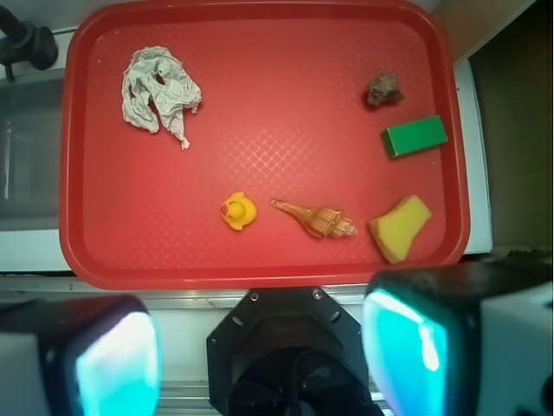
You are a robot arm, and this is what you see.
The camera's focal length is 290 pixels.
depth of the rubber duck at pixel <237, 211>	276 millimetres
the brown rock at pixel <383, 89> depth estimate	271 millimetres
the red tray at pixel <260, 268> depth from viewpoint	284 millimetres
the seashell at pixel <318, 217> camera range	271 millimetres
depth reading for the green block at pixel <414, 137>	284 millimetres
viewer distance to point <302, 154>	293 millimetres
